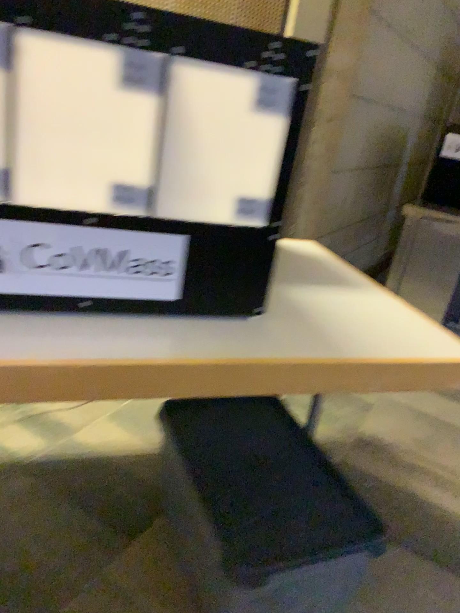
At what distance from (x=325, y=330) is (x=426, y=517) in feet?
3.23

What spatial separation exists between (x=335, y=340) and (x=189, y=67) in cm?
58

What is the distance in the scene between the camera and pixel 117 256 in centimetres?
92

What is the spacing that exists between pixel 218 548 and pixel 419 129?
437cm

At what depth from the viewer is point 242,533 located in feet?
3.44

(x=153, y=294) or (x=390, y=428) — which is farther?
(x=390, y=428)

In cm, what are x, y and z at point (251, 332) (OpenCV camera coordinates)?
(4, 7, 100)

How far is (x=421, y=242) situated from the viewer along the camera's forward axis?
279 cm

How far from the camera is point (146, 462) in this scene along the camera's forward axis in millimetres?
1684

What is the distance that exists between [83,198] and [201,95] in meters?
0.26

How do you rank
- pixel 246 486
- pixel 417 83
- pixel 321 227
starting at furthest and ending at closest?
pixel 417 83
pixel 321 227
pixel 246 486

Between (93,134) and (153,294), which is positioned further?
(153,294)

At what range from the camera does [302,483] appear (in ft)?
4.03

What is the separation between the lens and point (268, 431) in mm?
1399

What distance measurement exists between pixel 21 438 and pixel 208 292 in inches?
41.3

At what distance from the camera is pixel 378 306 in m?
1.27

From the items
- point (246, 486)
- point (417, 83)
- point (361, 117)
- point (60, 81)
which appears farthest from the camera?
point (417, 83)

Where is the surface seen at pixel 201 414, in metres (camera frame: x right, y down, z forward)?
(-0.08, 0.32, 1.43)

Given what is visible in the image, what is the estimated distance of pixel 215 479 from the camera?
1189mm

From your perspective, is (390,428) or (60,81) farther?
(390,428)

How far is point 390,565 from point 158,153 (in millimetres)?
1316

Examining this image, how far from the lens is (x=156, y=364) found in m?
0.84

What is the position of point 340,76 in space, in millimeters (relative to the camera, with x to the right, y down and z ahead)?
(459, -923, 2096)
